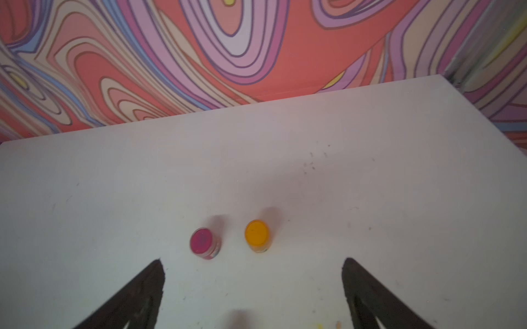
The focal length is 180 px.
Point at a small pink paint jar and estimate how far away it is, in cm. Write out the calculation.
Position in the image: (205, 243)
Opposite edges: (193, 233), (216, 254)
Size in pixels = sqrt((216 - 193)^2 + (254 - 233)^2) = 31 px
Actual size ≈ 4.1 cm
Depth = focal length * actual size / size in pixels = 180 * 4.1 / 31 = 23.8 cm
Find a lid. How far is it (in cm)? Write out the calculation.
Position in the image: (257, 231)
Opposite edges: (245, 233), (269, 233)
Size in pixels = 269 - 245 = 24 px
Actual size ≈ 3.0 cm
Depth = focal length * actual size / size in pixels = 180 * 3.0 / 24 = 22.5 cm
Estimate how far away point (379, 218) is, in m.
0.254
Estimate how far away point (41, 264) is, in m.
0.295
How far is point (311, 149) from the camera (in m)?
0.334
